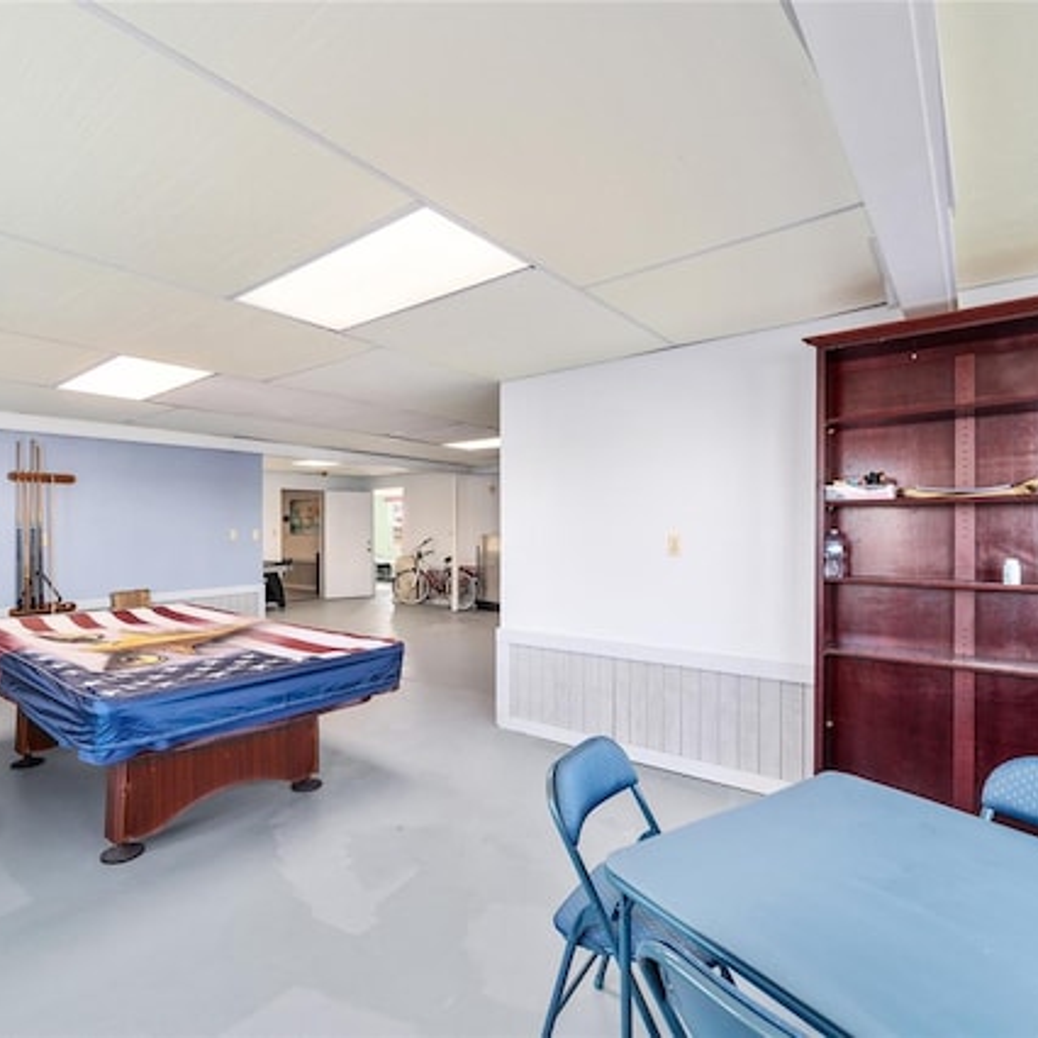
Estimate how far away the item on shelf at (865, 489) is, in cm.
273.0
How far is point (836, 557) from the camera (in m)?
2.838
